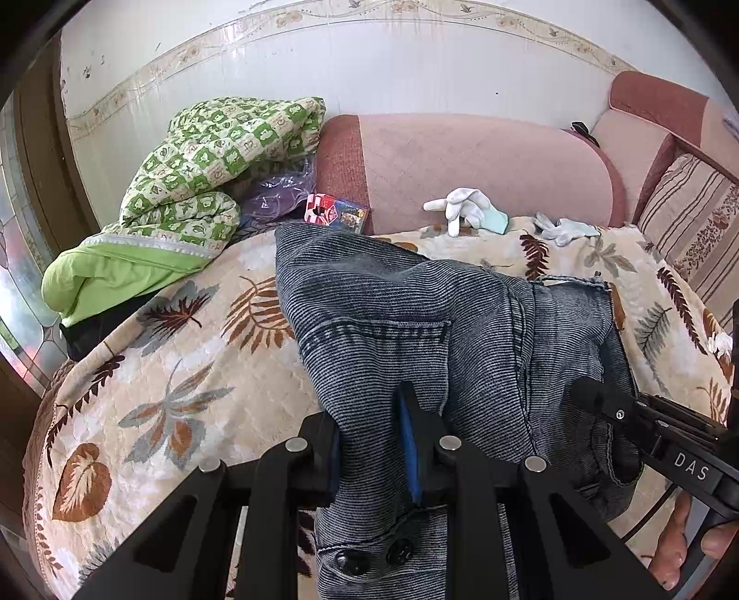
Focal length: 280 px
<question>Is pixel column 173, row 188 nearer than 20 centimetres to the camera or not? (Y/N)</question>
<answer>N</answer>
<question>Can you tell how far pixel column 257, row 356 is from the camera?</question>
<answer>The depth is 30.6 centimetres.</answer>
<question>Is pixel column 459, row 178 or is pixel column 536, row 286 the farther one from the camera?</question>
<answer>Pixel column 459, row 178 is the more distant one.</answer>
